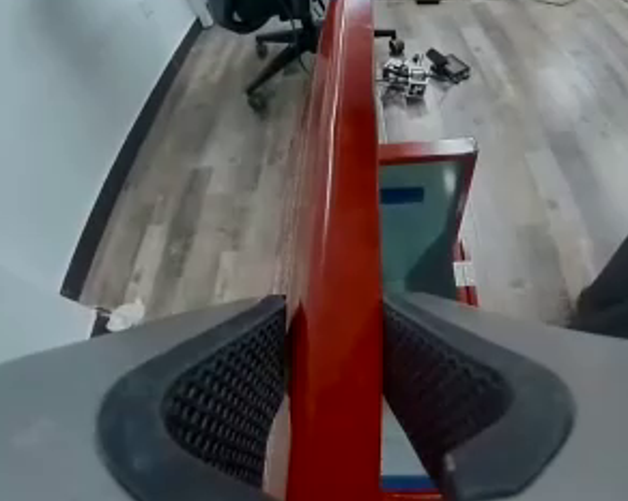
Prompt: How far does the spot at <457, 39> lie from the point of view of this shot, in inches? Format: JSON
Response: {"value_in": 42.1}

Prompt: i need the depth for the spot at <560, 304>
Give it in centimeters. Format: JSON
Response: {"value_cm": 67.5}

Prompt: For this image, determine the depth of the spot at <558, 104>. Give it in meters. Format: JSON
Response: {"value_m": 0.846}

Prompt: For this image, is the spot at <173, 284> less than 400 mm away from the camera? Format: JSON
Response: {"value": false}

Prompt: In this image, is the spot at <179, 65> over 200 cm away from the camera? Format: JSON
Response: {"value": false}

